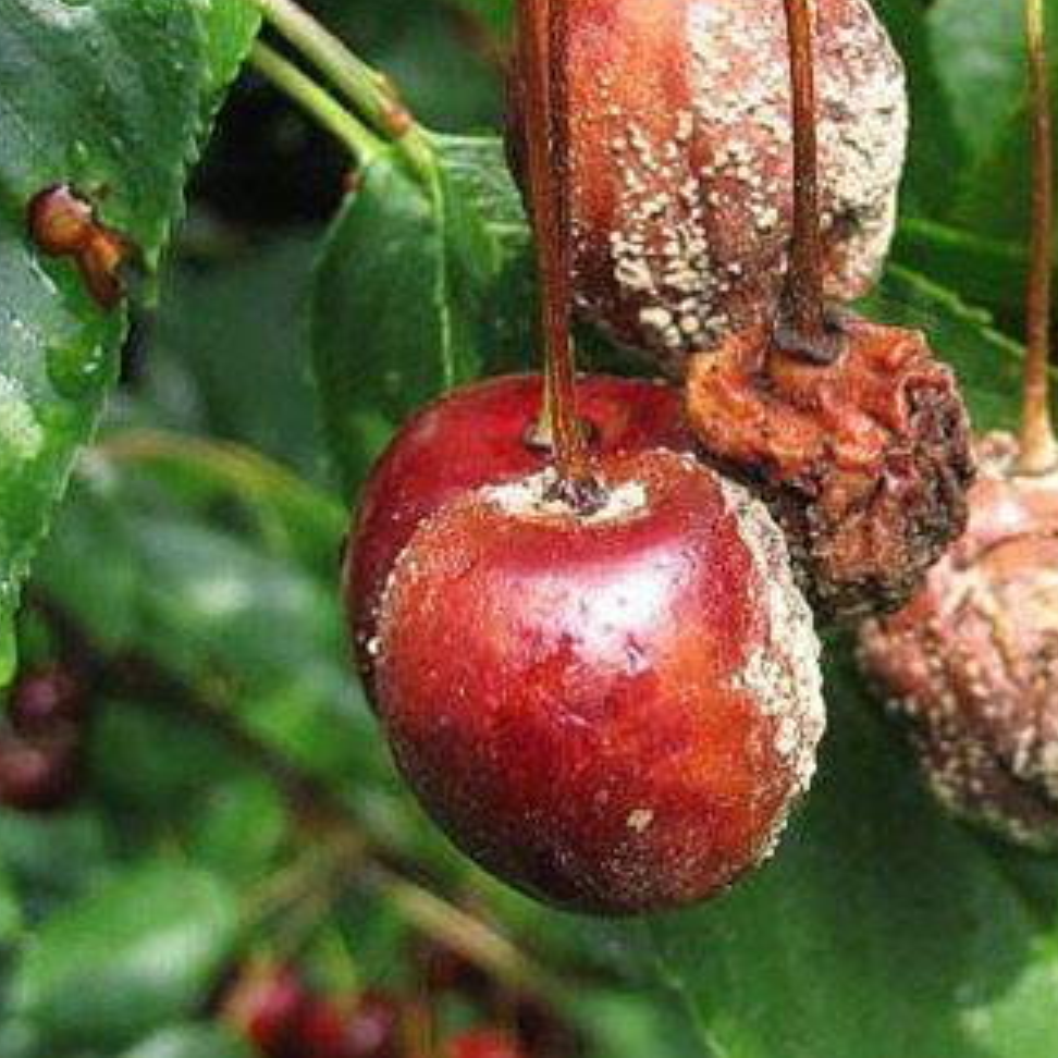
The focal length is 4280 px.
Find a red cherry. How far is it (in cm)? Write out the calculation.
Location: (602, 680)
Edges: (462, 497), (746, 870)
Apparent size = sqrt((746 - 462)^2 + (870 - 497)^2) = 469 px
True size ≈ 2.2 cm
Depth = focal length * true size / apparent size = 4280 * 2.2 / 469 = 20.1 cm
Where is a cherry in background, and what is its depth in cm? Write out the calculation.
Location: (471, 462)
Edges: (344, 556), (654, 383)
Apparent size = sqrt((654 - 344)^2 + (556 - 383)^2) = 355 px
True size ≈ 1.8 cm
Depth = focal length * true size / apparent size = 4280 * 1.8 / 355 = 21.7 cm
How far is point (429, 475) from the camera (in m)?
0.22
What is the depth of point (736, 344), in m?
0.21
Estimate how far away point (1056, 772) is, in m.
0.23
